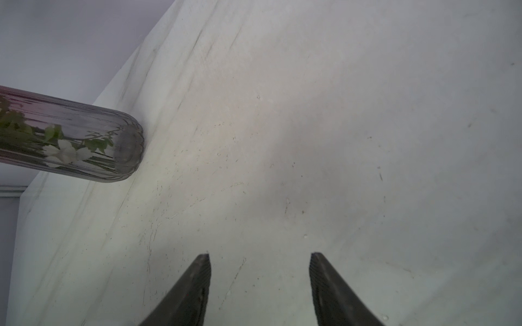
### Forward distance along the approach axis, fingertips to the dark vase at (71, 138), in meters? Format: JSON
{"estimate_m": 0.135}

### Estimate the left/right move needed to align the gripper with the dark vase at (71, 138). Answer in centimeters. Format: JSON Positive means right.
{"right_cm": -21.7}

